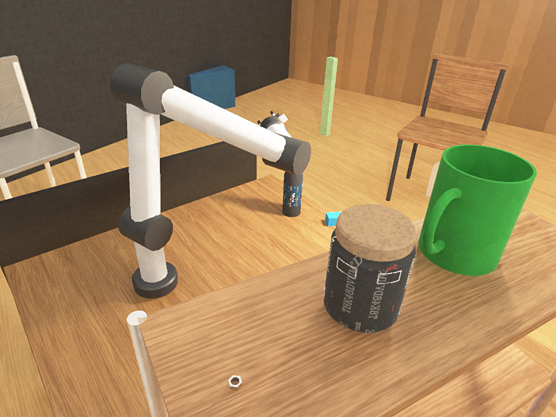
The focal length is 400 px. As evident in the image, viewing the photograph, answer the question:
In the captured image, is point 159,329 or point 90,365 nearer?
point 159,329

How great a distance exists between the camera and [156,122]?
0.814m

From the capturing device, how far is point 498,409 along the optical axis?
53.2 cm

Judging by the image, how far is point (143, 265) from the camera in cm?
95.4

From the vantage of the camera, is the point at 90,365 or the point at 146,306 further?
the point at 146,306

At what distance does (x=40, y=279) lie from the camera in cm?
102.8

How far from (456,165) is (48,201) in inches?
44.34

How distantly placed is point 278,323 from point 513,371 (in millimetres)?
420

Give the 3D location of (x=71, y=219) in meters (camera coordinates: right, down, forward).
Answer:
(-0.635, 0.035, 1.241)

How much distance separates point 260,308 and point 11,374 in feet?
5.120

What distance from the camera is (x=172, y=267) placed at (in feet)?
3.374

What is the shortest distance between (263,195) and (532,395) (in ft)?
3.259

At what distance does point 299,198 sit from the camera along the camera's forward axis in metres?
1.271

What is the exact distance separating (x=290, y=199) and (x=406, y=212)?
145.7 centimetres

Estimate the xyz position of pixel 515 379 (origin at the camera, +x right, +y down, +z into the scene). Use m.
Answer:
(0.337, 0.242, 0.571)

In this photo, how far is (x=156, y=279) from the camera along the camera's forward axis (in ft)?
3.215

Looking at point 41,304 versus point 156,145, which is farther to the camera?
point 41,304

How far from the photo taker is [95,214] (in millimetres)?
1282

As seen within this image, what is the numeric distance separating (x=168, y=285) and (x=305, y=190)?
5.903ft

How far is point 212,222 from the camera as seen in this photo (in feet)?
4.140

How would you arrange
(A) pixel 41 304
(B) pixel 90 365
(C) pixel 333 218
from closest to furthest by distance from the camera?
(B) pixel 90 365 < (A) pixel 41 304 < (C) pixel 333 218

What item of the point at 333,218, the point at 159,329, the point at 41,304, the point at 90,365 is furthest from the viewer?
the point at 333,218

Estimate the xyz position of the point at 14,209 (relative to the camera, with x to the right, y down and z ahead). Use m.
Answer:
(-0.735, 0.003, 1.122)
